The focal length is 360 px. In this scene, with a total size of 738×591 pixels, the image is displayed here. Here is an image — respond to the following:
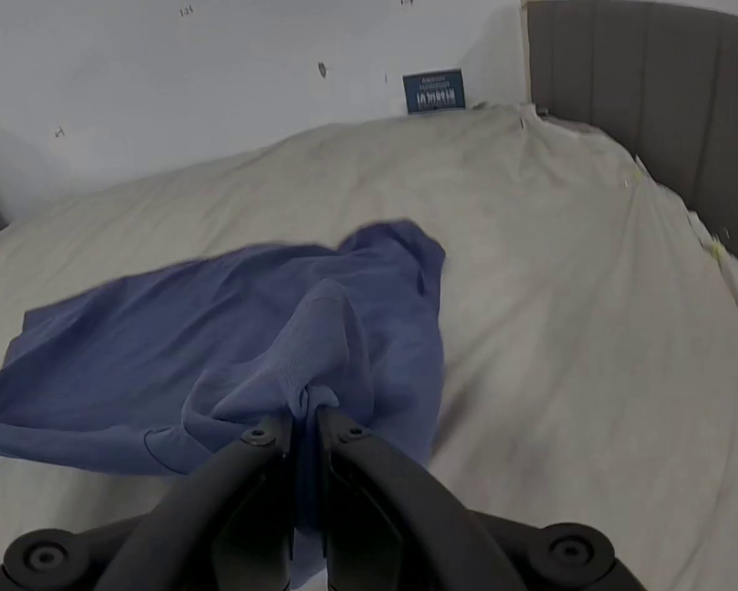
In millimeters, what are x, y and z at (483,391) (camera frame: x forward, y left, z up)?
(283, -96, -80)

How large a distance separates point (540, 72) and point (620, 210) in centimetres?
55.4

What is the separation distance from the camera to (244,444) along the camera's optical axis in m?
0.082

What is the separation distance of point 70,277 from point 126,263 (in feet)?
0.483

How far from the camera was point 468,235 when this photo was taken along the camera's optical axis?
434 millimetres

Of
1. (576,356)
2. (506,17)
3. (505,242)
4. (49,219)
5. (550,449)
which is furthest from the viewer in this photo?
(49,219)

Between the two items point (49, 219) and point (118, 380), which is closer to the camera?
point (118, 380)

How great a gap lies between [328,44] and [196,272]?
2.527 feet

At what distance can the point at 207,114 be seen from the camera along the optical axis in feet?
2.954

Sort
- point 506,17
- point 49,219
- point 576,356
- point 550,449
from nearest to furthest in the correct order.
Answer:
point 550,449 → point 576,356 → point 506,17 → point 49,219

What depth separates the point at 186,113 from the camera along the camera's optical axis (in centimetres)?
88.6

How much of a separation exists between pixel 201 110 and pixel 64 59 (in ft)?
1.848

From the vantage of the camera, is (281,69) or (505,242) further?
(281,69)

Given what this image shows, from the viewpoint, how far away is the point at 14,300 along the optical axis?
1.582 ft

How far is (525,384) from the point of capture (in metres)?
0.279

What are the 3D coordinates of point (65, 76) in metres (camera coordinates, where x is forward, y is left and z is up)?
(0.717, 0.985, 0.716)

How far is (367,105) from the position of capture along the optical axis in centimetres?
93.3

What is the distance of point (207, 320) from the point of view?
1.186 ft

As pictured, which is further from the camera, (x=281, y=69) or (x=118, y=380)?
(x=281, y=69)

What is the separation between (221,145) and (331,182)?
1.930 feet

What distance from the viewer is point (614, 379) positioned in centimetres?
26.0

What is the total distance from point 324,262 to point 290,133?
2.465 ft

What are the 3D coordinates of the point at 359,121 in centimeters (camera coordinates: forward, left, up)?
(96.4, 1.5, 51.0)
